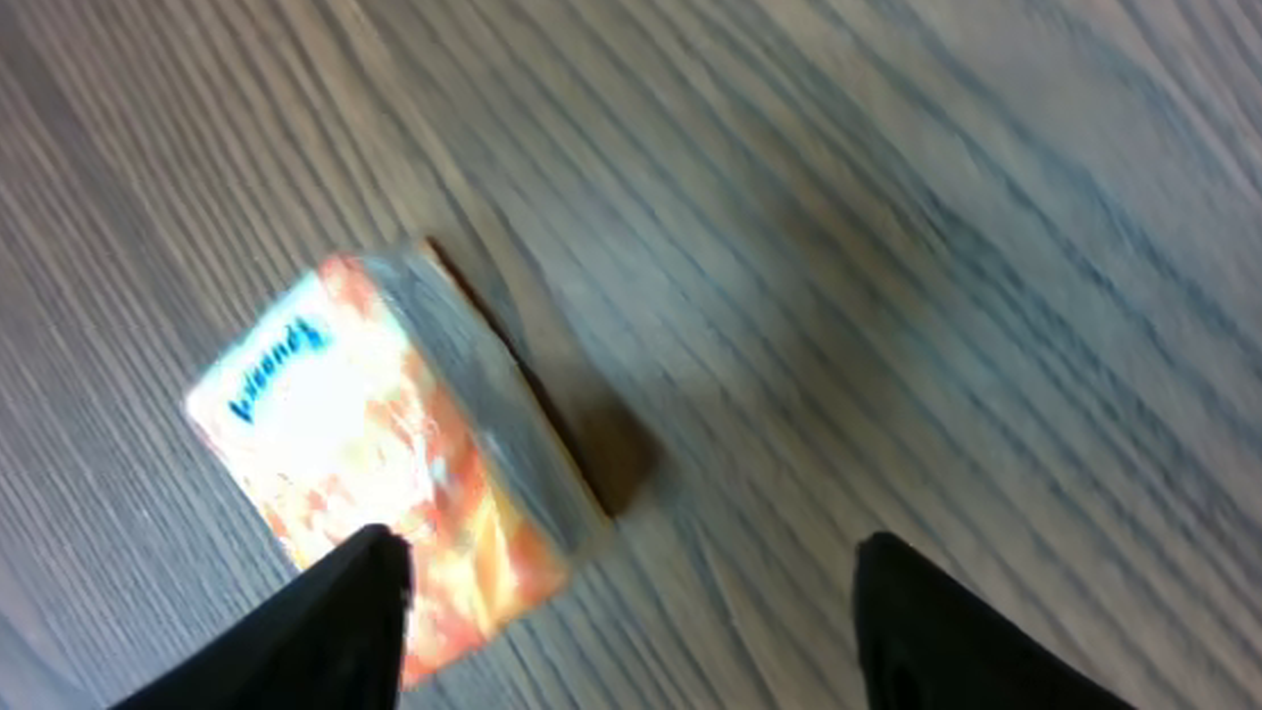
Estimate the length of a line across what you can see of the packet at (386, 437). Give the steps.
Real size ≈ 7.2 cm
Endpoints: (284, 296), (515, 615)
Size in pixels = sqrt((515 - 284)^2 + (615 - 296)^2) = 394 px
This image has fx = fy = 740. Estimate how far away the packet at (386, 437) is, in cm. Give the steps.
Distance = focal length * real size / size in pixels = 740 * 7.2 / 394 = 13.5 cm
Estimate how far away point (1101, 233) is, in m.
0.134
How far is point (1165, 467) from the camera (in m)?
0.135
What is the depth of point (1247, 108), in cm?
12.8
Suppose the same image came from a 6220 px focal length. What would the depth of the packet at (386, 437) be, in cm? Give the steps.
Distance = focal length * real size / size in pixels = 6220 * 7.2 / 394 = 113.7 cm
